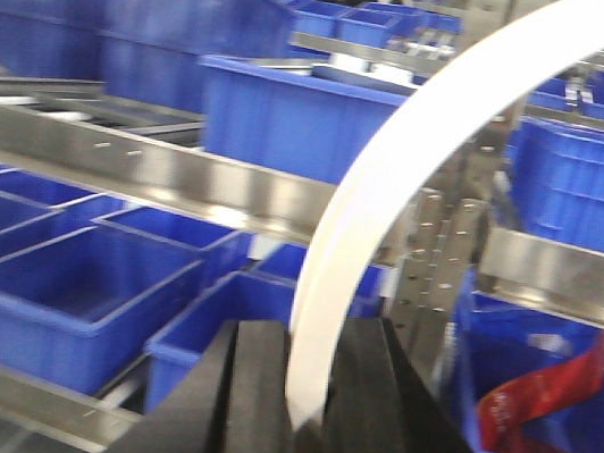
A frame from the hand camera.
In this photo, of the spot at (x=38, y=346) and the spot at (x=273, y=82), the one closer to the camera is the spot at (x=273, y=82).
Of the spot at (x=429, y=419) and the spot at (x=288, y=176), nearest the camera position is the spot at (x=429, y=419).
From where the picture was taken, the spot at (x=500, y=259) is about 31.5 inches away.
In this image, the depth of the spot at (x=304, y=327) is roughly 3.8 inches.
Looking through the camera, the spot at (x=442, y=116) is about 3.5 inches away.
